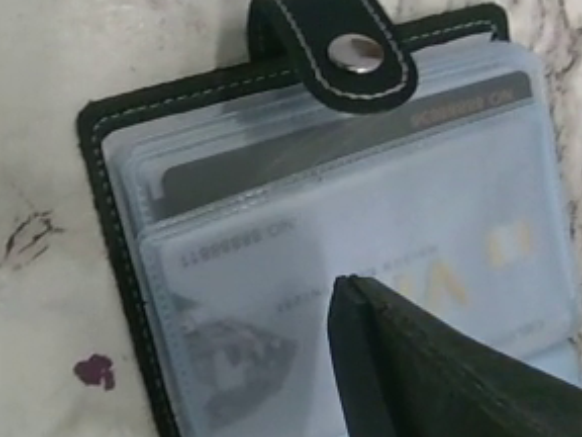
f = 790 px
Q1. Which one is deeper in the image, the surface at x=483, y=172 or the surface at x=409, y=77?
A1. The surface at x=483, y=172

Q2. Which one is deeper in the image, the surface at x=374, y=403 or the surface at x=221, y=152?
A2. The surface at x=221, y=152

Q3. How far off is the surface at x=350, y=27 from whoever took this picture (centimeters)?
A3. 15.0 centimeters

